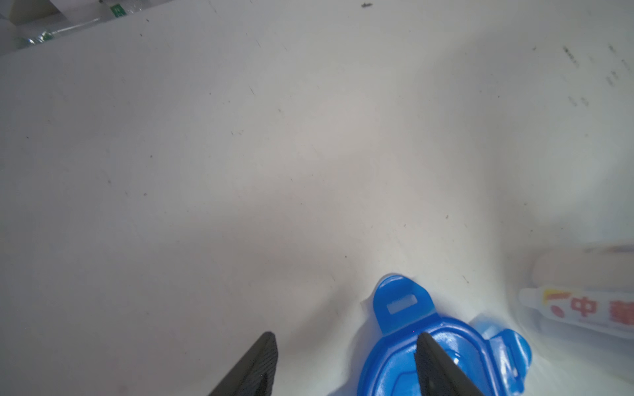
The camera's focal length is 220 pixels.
(1) Please report the distance between the fingertips and the blue lid at (494, 360).
A. 0.065 metres B. 0.180 metres C. 0.108 metres D. 0.299 metres
Solution: C
